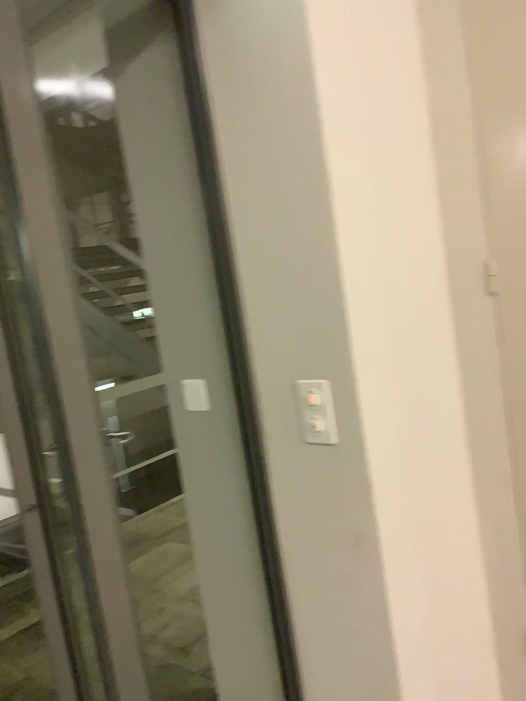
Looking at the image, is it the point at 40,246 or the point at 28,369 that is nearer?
the point at 40,246

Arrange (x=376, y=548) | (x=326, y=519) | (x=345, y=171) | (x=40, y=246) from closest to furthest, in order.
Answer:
(x=40, y=246) < (x=345, y=171) < (x=376, y=548) < (x=326, y=519)

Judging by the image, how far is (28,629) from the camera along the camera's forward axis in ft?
9.91

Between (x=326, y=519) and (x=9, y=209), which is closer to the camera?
(x=9, y=209)

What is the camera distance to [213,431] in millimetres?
1712

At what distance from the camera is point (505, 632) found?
173cm

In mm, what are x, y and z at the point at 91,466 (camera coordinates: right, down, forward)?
(-321, 216, 1242)

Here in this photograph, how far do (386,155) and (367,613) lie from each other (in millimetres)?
994

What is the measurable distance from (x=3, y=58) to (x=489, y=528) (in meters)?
1.52

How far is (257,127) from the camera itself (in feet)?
4.67

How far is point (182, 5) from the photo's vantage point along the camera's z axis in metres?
1.49

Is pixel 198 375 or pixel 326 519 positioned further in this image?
pixel 198 375

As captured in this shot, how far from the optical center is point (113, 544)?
1.25m

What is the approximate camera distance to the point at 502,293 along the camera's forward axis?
1.60m

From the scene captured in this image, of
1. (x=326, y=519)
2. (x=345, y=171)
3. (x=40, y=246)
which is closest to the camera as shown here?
(x=40, y=246)

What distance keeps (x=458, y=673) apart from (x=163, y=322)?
3.63ft

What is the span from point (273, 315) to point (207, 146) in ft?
1.39

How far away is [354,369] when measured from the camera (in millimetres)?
1353

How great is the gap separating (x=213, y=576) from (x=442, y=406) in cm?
77

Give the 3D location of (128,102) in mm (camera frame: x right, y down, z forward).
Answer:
(-337, -622, 1665)

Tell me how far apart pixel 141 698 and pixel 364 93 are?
1255mm

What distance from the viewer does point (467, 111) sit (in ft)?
5.18

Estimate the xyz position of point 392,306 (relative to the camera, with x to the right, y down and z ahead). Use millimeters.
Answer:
(272, -93, 1402)
